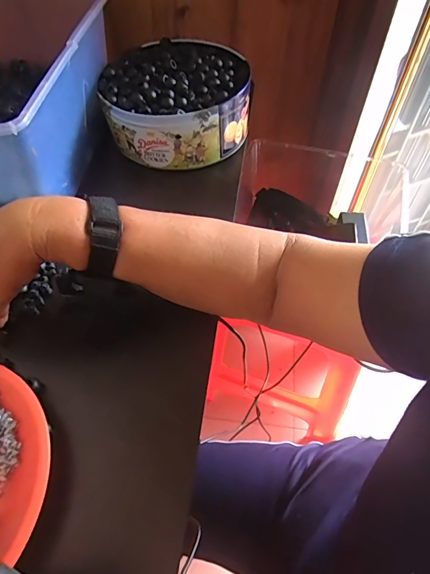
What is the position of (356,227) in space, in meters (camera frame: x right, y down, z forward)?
(0.268, -0.113, 0.731)

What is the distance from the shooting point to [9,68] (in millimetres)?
527

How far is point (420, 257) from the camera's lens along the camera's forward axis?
0.783 feet

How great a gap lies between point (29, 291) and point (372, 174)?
0.673 m

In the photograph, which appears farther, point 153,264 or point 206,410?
point 206,410

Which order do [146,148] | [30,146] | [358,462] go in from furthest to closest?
[146,148]
[358,462]
[30,146]

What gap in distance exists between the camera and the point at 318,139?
86.7cm

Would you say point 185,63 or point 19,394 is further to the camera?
point 185,63

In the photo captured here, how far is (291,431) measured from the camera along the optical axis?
3.413ft

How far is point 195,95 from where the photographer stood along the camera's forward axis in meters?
0.476

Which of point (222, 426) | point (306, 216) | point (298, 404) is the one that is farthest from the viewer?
point (222, 426)

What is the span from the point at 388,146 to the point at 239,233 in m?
0.643

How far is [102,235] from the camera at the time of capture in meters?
0.299

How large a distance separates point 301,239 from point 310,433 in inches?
32.17

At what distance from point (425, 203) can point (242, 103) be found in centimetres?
76.2

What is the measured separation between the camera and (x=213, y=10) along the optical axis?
24.65 inches

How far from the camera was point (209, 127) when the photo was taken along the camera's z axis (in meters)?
0.459

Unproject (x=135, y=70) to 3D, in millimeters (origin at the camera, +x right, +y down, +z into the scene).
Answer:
(-99, -271, 485)

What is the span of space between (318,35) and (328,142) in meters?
0.243

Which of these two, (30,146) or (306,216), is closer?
(30,146)

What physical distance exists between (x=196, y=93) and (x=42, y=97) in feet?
0.680

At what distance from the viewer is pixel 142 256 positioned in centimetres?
31.5

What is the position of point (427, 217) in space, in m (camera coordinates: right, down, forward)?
(0.599, -0.196, 1.088)
